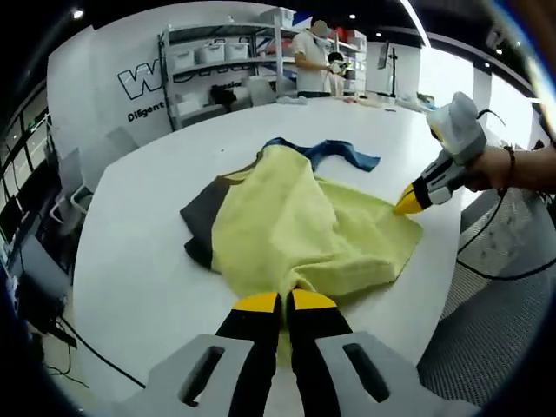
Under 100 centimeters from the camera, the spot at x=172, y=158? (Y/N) Y
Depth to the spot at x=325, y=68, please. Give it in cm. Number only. 125.4
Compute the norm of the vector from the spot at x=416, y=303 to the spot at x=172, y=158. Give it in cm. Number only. 68.2
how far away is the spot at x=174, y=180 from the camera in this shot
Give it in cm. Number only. 39.1
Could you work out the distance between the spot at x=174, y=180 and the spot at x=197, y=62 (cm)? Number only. 218.4
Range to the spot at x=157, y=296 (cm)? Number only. 17.3
